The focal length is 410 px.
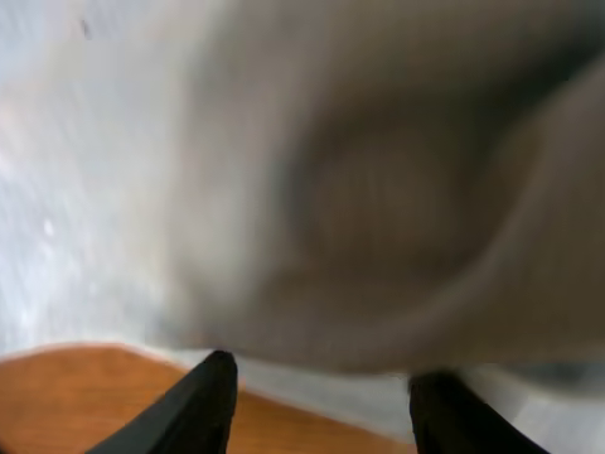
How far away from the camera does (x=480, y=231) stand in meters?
0.080

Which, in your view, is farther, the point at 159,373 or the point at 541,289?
the point at 159,373

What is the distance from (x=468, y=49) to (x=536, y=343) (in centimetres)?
5.9

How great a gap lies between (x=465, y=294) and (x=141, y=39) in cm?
8.5

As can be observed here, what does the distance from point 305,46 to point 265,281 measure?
0.184 ft

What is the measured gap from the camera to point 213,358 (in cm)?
8.8

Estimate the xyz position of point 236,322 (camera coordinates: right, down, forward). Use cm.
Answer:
(-1.8, 2.6, 11.1)

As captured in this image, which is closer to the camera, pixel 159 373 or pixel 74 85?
pixel 74 85

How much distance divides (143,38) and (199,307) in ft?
0.220

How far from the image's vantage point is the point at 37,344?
143 mm

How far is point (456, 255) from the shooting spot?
8.4cm

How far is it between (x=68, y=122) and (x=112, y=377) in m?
0.083

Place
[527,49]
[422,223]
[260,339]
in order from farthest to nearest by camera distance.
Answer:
[260,339] → [422,223] → [527,49]

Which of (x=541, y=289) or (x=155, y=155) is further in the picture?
(x=155, y=155)

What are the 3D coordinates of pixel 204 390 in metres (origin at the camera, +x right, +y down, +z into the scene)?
(-0.017, 0.029, 0.075)

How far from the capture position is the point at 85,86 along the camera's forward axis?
0.093m

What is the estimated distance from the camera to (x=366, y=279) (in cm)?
9.4

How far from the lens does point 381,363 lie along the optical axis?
0.097 metres

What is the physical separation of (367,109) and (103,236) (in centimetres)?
7.9

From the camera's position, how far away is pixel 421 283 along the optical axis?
0.088 m

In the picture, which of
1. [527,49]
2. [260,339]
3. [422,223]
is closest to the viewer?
[527,49]

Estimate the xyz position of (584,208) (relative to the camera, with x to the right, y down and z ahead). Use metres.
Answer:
(0.050, -0.003, 0.069)

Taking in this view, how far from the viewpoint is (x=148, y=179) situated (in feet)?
0.332
